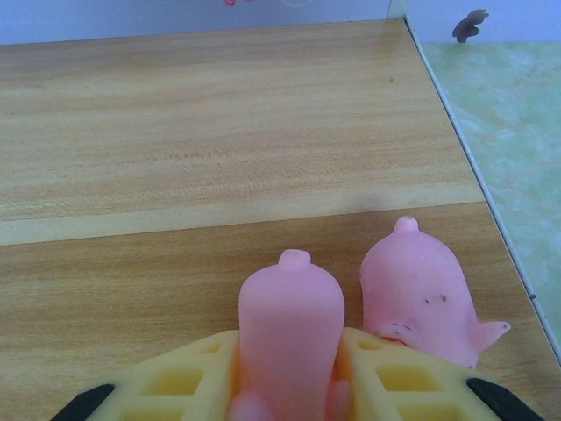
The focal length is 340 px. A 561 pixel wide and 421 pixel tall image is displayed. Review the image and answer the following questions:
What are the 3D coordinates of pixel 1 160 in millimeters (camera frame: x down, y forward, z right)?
(-22, 142, -119)

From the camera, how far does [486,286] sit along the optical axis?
11.5 cm

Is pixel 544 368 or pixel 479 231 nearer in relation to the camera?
pixel 544 368

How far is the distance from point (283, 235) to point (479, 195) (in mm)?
79

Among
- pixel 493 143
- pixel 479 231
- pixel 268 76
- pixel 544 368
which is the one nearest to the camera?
pixel 544 368

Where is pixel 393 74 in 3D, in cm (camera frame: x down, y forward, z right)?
(-6.6, 16.6, 5.4)

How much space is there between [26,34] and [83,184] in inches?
16.20

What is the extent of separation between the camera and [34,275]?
0.118 metres

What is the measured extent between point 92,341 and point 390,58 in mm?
177

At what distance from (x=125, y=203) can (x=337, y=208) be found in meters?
0.082

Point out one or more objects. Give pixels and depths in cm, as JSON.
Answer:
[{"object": "shelf", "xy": [175, 132], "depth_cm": 14.9}]

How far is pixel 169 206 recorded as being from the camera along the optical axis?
0.430 ft

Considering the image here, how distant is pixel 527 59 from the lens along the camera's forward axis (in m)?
0.411

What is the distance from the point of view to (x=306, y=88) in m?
0.161

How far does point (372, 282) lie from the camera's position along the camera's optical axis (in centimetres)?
9.8

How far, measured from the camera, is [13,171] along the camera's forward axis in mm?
139

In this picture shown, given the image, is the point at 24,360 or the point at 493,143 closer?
the point at 24,360

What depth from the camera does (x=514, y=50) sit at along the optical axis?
0.420 metres
